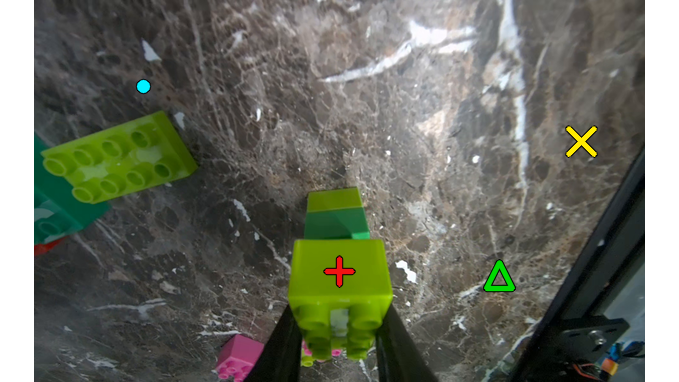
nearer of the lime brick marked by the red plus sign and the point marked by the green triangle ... The lime brick marked by the red plus sign
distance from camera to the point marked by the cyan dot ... 10.2 centimetres
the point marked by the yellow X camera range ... 12.5 centimetres
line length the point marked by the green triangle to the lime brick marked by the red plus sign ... 18.4 centimetres
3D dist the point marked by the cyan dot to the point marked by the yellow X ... 23.7 centimetres
